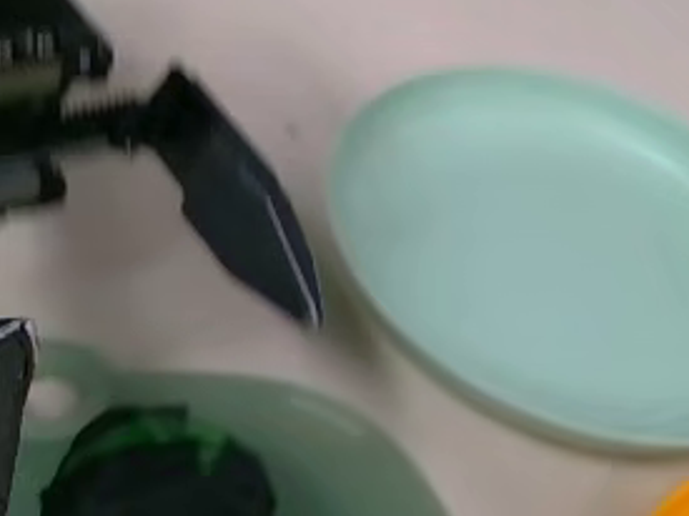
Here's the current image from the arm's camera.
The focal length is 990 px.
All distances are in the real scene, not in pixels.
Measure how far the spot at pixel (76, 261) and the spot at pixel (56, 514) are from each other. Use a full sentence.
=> The vector from the spot at pixel (76, 261) to the spot at pixel (56, 514) has a length of 0.126 metres.
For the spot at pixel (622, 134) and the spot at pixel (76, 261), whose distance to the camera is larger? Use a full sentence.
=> Of the spot at pixel (622, 134) and the spot at pixel (76, 261), the one with the larger depth is the spot at pixel (622, 134).
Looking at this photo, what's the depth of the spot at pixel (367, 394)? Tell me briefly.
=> The spot at pixel (367, 394) sits 0.319 metres from the camera.
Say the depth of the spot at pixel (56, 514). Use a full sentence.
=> The camera is separated from the spot at pixel (56, 514) by 0.213 metres.
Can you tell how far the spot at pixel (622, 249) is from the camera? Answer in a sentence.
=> The camera's distance to the spot at pixel (622, 249) comes out to 0.401 metres.
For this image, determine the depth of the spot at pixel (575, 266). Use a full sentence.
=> The spot at pixel (575, 266) lies at roughly 0.387 metres from the camera.
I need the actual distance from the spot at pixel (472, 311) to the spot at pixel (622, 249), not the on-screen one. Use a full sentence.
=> Taking depth into account, the spot at pixel (472, 311) and the spot at pixel (622, 249) are 0.084 metres apart.
